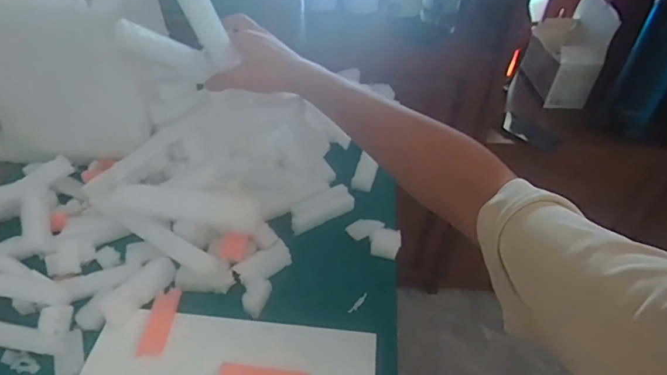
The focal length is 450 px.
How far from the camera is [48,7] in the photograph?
524mm

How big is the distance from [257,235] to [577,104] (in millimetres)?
957

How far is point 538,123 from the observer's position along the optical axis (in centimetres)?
111.4

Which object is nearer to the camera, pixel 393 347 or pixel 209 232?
pixel 393 347

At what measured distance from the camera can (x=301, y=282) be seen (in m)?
0.550

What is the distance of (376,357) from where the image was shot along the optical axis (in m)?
0.469

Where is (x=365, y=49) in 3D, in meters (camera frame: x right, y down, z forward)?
(0.075, -0.324, 1.062)

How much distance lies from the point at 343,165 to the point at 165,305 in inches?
12.38

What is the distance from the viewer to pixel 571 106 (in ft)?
3.820

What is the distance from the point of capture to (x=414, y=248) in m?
1.335

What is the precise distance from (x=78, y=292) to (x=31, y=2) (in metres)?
0.343

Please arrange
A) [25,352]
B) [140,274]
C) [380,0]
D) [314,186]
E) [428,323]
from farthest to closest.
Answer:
1. [428,323]
2. [380,0]
3. [314,186]
4. [140,274]
5. [25,352]

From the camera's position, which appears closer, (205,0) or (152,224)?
(205,0)

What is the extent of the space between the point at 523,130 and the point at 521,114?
0.090 meters

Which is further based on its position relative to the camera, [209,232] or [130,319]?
[209,232]

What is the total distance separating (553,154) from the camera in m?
1.181

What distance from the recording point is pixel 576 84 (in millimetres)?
1118

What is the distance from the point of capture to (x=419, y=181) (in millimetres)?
430

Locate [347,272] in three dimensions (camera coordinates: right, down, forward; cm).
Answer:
(1.7, 10.6, 55.4)

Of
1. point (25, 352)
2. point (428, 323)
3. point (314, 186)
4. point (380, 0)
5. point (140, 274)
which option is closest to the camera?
point (25, 352)

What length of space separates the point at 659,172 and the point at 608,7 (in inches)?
16.07

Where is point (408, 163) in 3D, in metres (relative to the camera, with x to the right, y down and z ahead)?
(0.071, -0.023, 0.429)

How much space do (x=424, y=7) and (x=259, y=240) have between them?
673 millimetres
